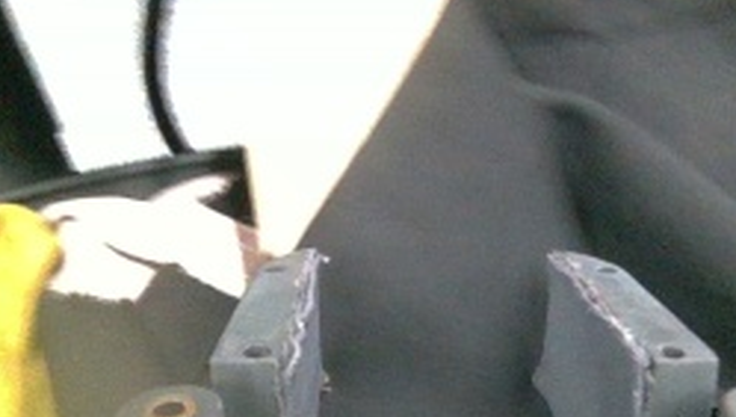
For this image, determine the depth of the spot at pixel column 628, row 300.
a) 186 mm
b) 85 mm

b

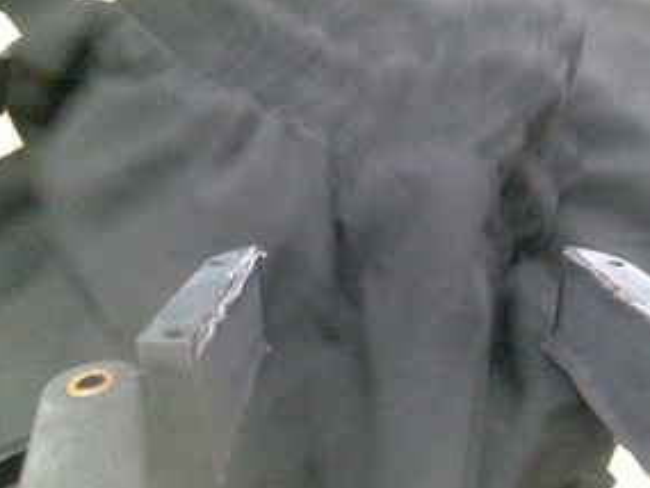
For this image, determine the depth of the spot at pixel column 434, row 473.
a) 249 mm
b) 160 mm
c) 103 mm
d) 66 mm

c

